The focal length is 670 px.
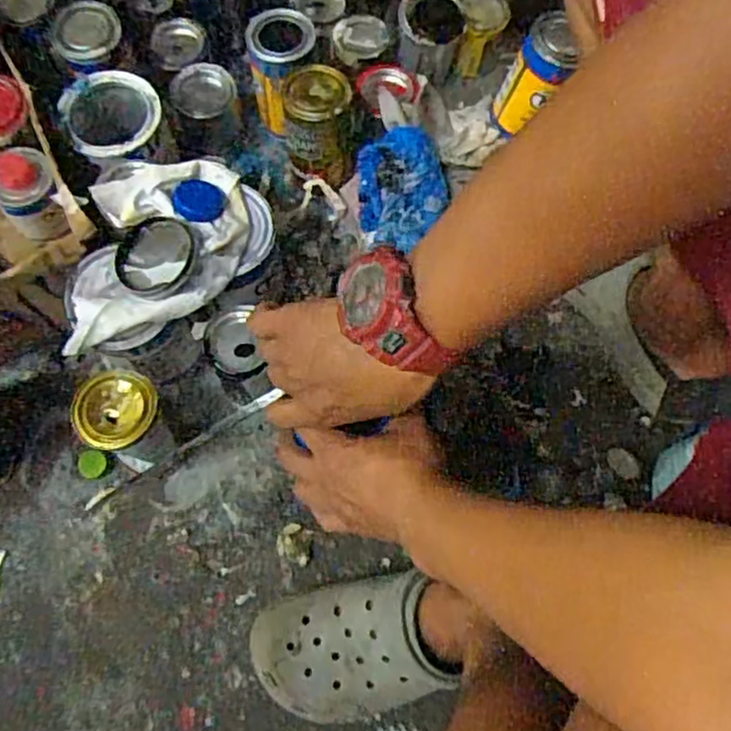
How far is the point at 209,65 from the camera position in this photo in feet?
2.552

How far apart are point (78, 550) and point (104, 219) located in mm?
328

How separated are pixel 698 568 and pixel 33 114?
0.674 m

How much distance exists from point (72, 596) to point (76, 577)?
1.8cm

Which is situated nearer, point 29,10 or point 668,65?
point 668,65

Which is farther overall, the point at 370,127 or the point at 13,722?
the point at 370,127

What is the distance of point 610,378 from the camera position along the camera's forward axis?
712 mm

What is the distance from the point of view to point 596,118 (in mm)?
259

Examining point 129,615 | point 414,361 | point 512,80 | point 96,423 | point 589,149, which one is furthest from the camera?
point 512,80

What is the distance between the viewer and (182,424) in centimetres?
67.6

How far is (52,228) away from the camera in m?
0.772

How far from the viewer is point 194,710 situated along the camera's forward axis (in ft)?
2.066

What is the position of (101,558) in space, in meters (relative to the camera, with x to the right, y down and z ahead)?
(-0.263, 0.193, 0.668)

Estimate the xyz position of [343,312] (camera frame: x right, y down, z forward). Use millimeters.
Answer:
(-12, -29, 372)

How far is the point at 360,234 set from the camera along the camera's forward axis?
0.790 m

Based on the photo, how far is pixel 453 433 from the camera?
71.3 cm

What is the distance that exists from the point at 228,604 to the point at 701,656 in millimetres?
510

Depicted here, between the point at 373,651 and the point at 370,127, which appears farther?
the point at 370,127

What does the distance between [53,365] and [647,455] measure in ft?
2.047

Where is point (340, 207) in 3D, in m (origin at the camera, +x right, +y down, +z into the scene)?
(-0.029, -0.184, 0.782)

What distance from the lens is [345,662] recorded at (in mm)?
594

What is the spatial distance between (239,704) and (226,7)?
2.556 feet

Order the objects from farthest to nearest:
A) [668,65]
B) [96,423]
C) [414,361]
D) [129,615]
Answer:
[129,615], [96,423], [414,361], [668,65]
